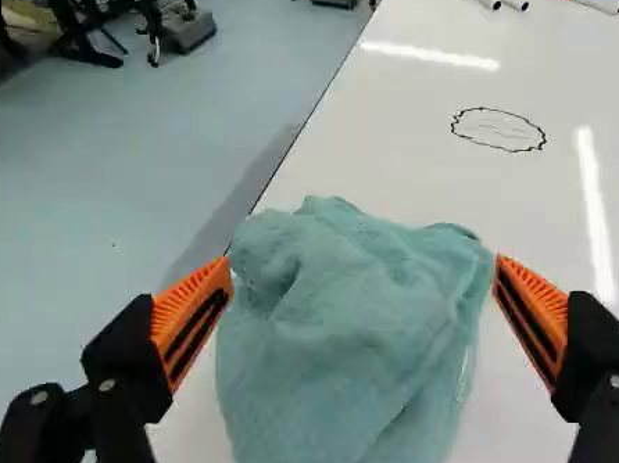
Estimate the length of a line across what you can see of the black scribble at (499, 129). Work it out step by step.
Actual size ~ 10.8 cm
Opposite edges: (452, 117), (547, 142)
Apparent size = sqrt((547 - 452)**2 + (142 - 117)**2) = 98 px
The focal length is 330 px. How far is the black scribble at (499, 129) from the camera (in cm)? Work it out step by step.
Depth = focal length * actual size / apparent size = 330 * 10.8 / 98 = 36.4 cm
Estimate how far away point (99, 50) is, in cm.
211.8
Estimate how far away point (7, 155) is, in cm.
148.2
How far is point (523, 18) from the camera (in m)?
0.585
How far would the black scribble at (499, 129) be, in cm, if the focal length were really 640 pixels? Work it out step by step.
Depth = focal length * actual size / apparent size = 640 * 10.8 / 98 = 70.5 cm
